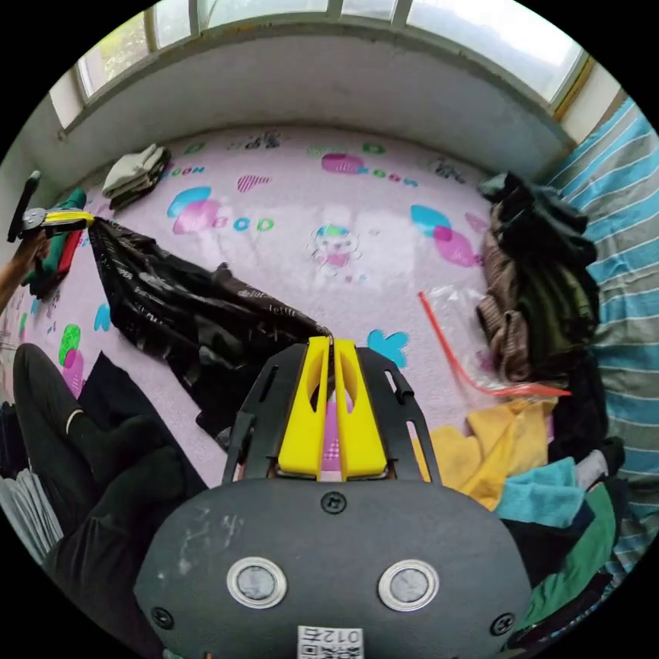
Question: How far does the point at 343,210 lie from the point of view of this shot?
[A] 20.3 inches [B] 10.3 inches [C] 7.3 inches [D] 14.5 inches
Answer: A

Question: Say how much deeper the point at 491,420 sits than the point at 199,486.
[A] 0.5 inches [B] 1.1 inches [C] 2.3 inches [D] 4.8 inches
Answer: C

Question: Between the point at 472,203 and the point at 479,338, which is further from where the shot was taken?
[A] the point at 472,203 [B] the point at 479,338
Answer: A

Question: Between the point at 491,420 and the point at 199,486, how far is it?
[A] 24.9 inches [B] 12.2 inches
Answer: A

